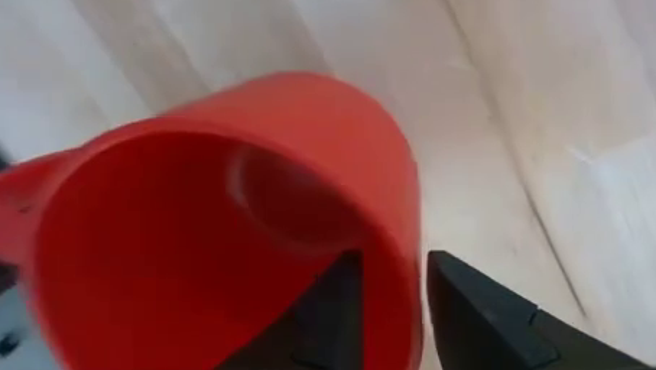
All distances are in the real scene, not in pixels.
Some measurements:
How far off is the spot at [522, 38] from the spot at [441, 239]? I get 0.078 m.
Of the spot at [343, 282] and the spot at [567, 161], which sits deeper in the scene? The farther one is the spot at [567, 161].
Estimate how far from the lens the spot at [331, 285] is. About 0.084 m.
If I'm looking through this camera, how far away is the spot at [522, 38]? 0.149 m.
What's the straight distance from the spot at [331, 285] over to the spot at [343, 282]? 0.002 m
